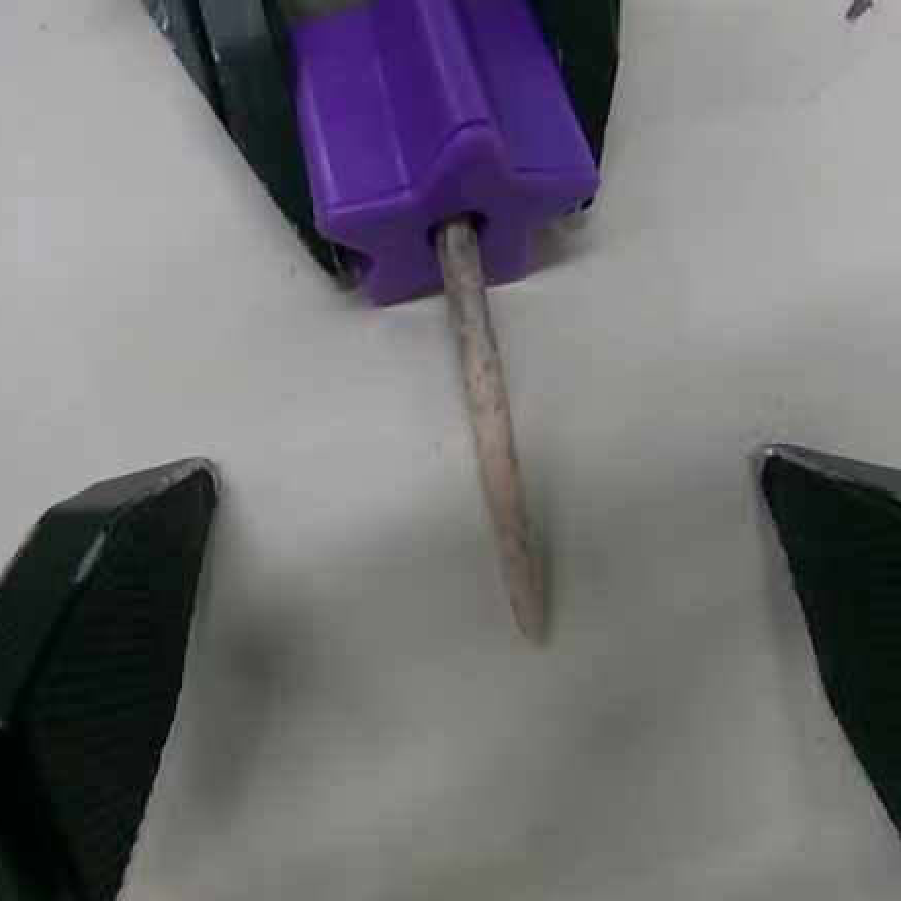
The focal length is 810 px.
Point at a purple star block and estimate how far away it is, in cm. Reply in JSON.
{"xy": [437, 117], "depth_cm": 8.0}
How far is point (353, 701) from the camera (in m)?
0.094
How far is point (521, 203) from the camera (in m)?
0.089
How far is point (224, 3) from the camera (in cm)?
8.9
